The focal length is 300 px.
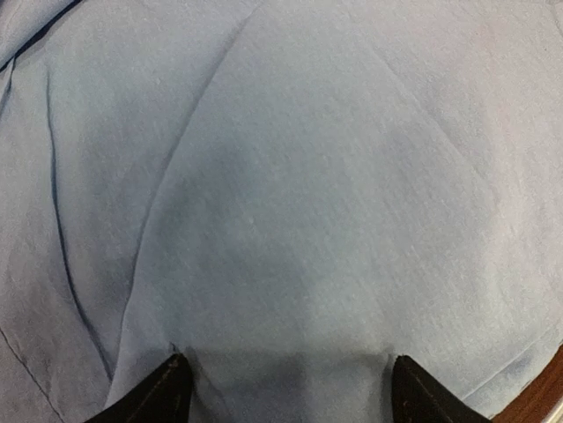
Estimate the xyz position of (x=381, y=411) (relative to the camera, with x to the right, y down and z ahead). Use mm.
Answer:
(34, 69, 83)

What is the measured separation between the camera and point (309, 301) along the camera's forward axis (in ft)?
0.287

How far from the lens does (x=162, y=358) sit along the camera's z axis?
3.36 inches

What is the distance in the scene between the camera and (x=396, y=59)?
0.102 m

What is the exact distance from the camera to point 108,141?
9.5cm

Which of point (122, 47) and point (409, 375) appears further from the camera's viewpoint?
point (122, 47)

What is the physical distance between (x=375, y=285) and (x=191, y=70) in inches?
3.92

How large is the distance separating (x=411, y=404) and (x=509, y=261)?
0.065 m

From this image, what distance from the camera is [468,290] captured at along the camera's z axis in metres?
0.087

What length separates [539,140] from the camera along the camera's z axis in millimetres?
101

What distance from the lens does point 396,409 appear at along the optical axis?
0.080 meters

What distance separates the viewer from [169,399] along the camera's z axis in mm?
74

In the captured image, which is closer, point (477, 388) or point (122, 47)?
point (477, 388)

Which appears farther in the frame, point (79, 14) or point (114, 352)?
point (79, 14)

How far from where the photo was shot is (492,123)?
100 millimetres

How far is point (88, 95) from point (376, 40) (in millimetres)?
121

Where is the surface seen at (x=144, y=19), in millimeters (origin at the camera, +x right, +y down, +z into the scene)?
(-63, -88, 107)

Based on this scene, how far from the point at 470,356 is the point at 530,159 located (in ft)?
0.290

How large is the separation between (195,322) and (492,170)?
12.2 cm

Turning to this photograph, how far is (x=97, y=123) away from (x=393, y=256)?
11.8 centimetres

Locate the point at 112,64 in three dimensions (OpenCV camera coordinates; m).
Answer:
(-0.072, -0.063, 0.102)
